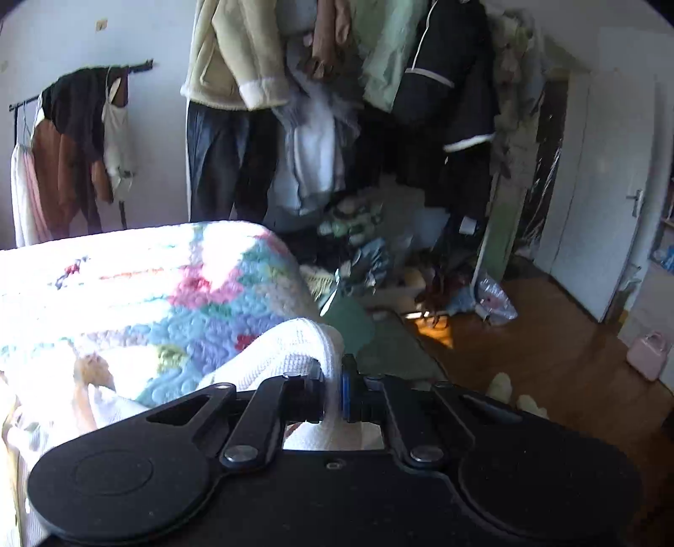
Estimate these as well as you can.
The estimated depth of the quilt at <126, 285> from the camera is 47.8 cm.
The estimated depth of the wooden floor at <547, 337> from the camera is 150.9 cm.
The estimated depth of point <188, 349> from the camera is 36.0 cm.
The estimated depth of point <560, 93> from the camera is 172.9 cm.
The estimated depth of point <216, 82> from the camera is 70.3 cm.
